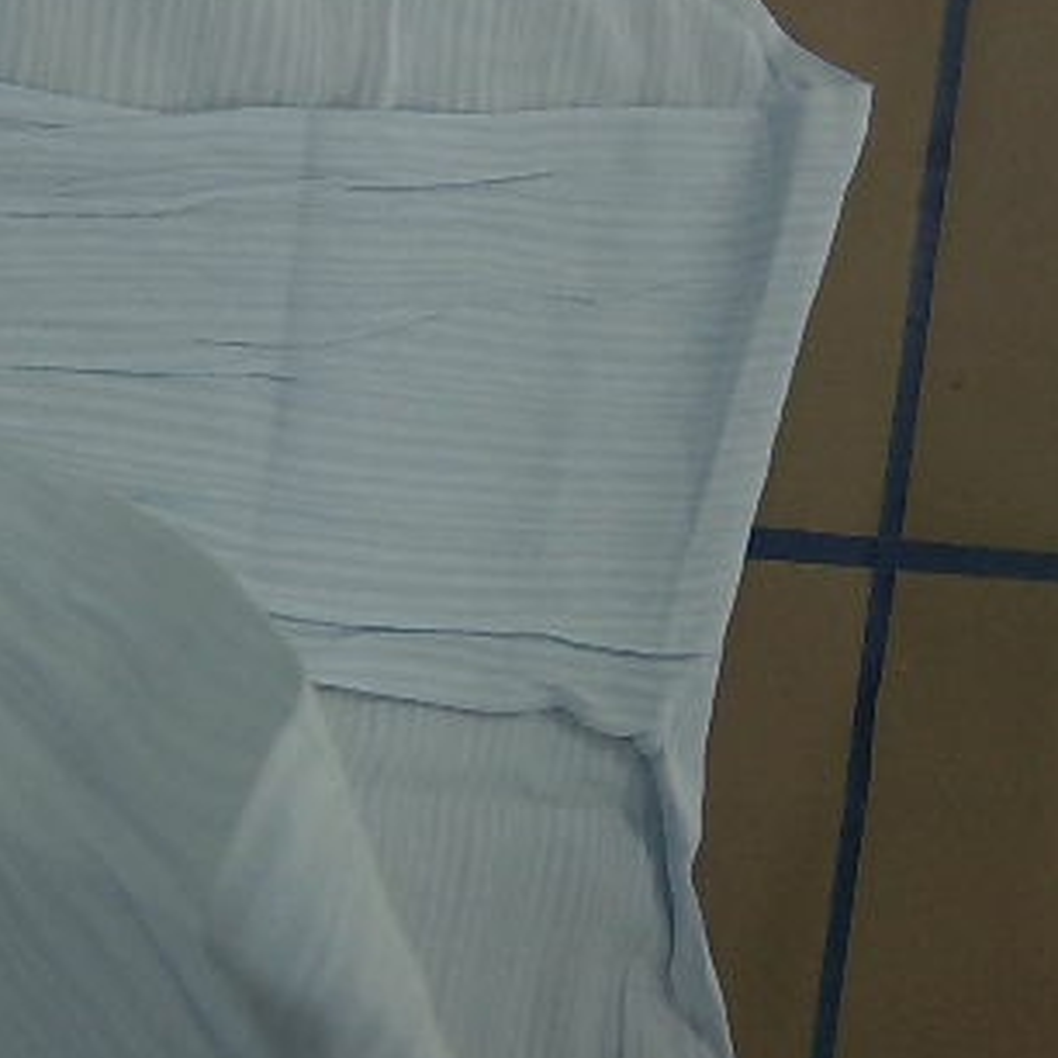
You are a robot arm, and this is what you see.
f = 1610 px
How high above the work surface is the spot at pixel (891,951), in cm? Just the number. 0.0
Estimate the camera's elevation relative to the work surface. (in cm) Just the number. 37.0
